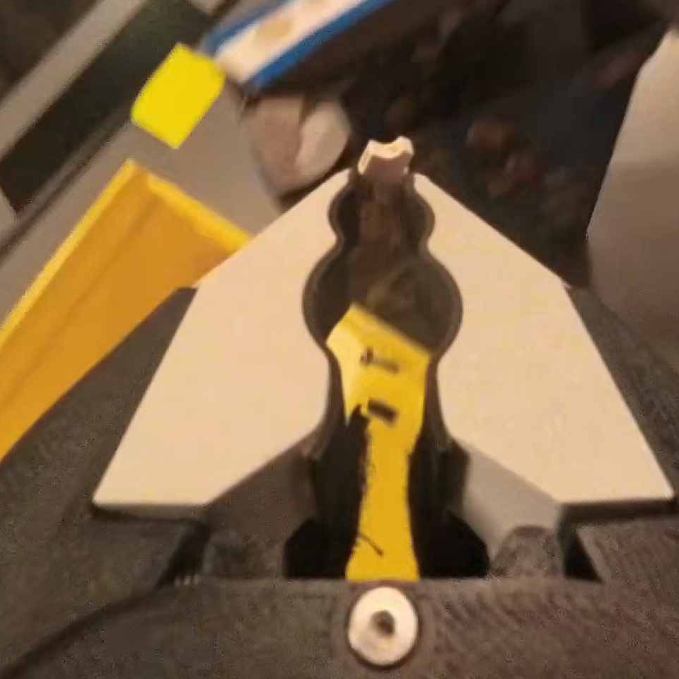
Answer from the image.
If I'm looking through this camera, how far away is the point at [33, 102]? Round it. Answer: 0.57m
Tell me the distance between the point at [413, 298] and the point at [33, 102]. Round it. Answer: 0.53m
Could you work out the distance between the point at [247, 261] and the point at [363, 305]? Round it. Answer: 0.14m
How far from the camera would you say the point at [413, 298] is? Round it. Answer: 0.23m
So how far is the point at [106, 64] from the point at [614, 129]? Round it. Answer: 0.50m
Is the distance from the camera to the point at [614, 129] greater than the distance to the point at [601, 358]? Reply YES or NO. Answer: YES
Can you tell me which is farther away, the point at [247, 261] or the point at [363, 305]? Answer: The point at [363, 305]
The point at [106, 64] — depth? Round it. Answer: 0.53m
